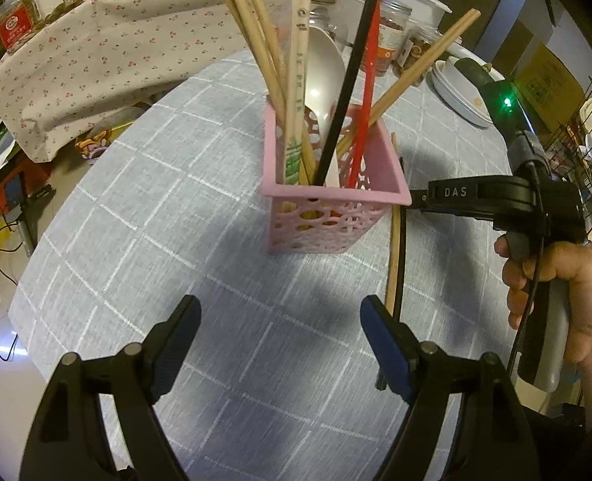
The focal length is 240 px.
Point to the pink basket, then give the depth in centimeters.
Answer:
(329, 208), 12.5 centimeters

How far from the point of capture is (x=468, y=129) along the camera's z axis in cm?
32.8

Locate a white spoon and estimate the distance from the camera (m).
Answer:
(322,68), 0.114 m

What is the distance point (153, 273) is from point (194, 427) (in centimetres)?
13.3

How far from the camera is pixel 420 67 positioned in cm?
10.4

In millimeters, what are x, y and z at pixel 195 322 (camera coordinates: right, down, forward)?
(-46, 39, 102)

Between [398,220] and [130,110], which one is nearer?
[398,220]

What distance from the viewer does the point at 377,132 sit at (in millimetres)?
137

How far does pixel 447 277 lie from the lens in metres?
0.217

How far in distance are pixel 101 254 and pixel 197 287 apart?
0.336ft

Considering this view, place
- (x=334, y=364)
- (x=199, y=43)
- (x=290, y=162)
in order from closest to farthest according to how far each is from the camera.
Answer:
(x=290, y=162) → (x=334, y=364) → (x=199, y=43)

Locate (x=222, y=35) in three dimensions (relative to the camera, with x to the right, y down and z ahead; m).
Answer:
(-0.155, -0.461, 0.383)

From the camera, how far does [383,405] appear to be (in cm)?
16.5

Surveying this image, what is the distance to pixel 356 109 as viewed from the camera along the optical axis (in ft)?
0.454

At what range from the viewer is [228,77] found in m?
0.272

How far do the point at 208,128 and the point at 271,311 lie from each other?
0.654 feet

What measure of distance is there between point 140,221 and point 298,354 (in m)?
0.178

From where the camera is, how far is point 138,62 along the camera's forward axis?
32.3 centimetres

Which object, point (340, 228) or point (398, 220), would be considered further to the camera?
point (398, 220)
